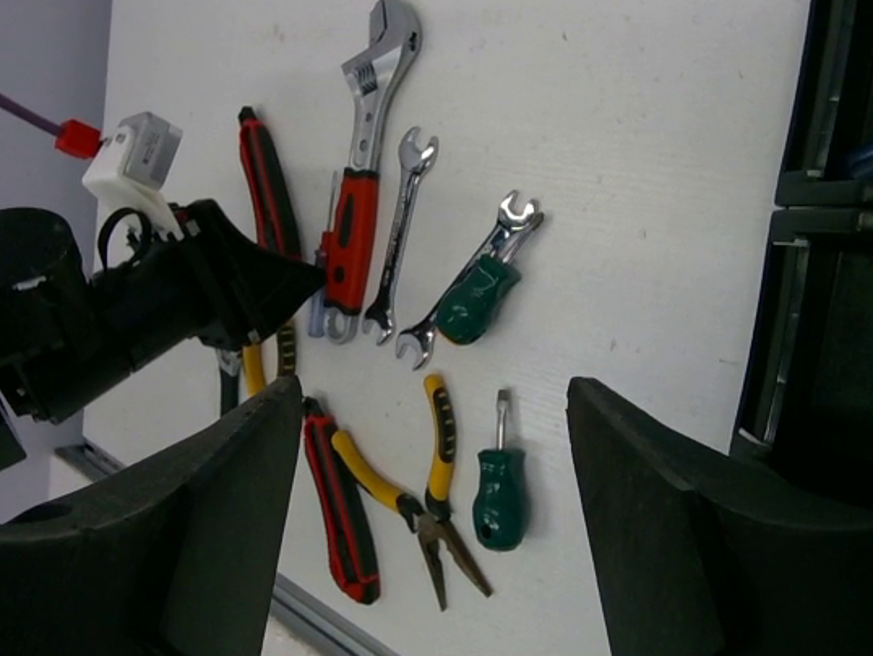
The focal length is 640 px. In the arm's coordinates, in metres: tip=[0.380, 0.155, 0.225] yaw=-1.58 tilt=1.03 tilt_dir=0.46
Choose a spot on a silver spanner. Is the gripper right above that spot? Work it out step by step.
Silver spanner: at (416, 161)
Going straight down, the gripper lands at: (705, 344)
Error right in the picture ≈ -0.188 m
Error up in the picture ≈ 0.123 m
Picture right, in the arm's axes = (cos(yaw), sin(yaw)) = (cos(-1.58), sin(-1.58)) = (-0.009, -1.000)
Picture up, in the arm's axes = (-sin(yaw), cos(yaw)) = (1.000, -0.009)
Move = error right × picture right + error up × picture up = -0.188 × (-0.009, -1.000) + 0.123 × (1.000, -0.009) = (0.125, 0.187) m
New position = tip + move = (0.380, 0.155) + (0.125, 0.187) = (0.505, 0.342) m
Distance to move = √(0.125² + 0.187²) = 0.225 m
Lined up (within 0.02 m)? 0.225 ≥ 0.02, so no
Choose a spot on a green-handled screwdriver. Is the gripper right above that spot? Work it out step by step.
Green-handled screwdriver: at (502, 507)
Going straight down, the gripper lands at: (705, 344)
Error right in the picture ≈ -0.112 m
Error up in the picture ≈ -0.099 m
Picture right, in the arm's axes = (cos(yaw), sin(yaw)) = (cos(-1.58), sin(-1.58)) = (-0.009, -1.000)
Picture up, in the arm's axes = (-sin(yaw), cos(yaw)) = (1.000, -0.009)
Move = error right × picture right + error up × picture up = -0.112 × (-0.009, -1.000) + (-0.099) × (1.000, -0.009) = (-0.098, 0.113) m
New position = tip + move = (0.380, 0.155) + (-0.098, 0.113) = (0.282, 0.268) m
Distance to move = √((-0.098)² + 0.113²) = 0.150 m
Lined up (within 0.02 m)? 0.150 ≥ 0.02, so no
